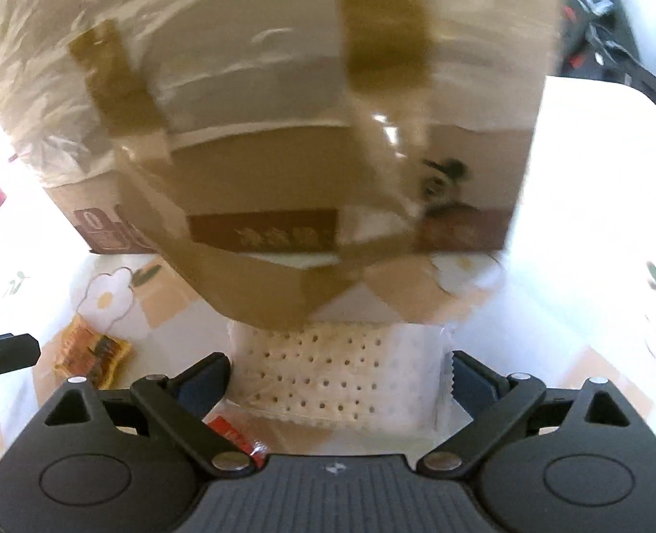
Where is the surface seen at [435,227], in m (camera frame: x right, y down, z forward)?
(0.053, -0.020, 0.172)

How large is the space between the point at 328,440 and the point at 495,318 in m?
0.097

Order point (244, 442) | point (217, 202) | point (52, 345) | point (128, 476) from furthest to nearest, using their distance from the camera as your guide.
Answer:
point (52, 345) → point (217, 202) → point (244, 442) → point (128, 476)

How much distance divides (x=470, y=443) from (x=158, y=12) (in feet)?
0.515

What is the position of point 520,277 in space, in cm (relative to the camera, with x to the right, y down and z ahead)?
(10.2, 0.6, 17.1)

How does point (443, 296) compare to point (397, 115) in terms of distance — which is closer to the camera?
point (397, 115)

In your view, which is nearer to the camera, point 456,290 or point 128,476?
point 128,476

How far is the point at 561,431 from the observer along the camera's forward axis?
0.182 ft

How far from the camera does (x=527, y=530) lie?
0.035 m

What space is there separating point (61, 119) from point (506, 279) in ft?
0.813

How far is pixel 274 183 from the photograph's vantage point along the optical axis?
15.9 cm

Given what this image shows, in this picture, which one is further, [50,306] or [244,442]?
[50,306]

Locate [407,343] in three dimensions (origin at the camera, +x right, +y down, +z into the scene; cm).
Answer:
(2.8, 2.7, 12.1)

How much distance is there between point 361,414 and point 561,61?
1356mm

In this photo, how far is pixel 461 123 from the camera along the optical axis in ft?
0.403

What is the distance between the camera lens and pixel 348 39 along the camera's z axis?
0.101 meters

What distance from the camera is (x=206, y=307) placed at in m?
0.197

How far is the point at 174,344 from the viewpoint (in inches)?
7.32

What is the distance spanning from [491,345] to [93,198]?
0.241m

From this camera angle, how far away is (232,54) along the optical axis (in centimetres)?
10.9

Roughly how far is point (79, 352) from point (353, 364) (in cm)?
17.3

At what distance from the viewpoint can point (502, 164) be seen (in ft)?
0.453

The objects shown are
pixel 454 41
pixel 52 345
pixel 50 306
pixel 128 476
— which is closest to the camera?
pixel 128 476
